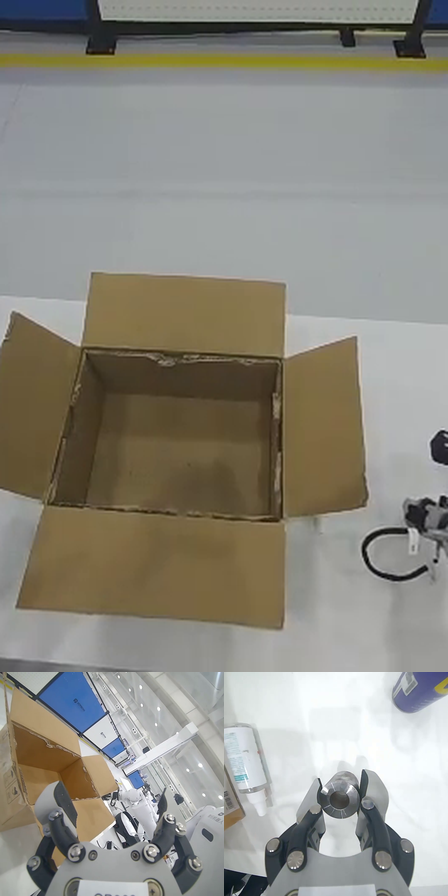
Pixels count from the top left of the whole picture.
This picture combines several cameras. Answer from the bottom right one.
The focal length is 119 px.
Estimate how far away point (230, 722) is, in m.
0.177
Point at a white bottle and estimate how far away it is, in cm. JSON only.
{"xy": [244, 759], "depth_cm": 15.7}
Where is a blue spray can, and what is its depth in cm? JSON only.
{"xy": [432, 681], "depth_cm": 6.9}
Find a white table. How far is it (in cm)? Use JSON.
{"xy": [348, 694], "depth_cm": 14.4}
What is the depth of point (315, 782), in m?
0.120
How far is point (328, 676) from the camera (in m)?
0.142
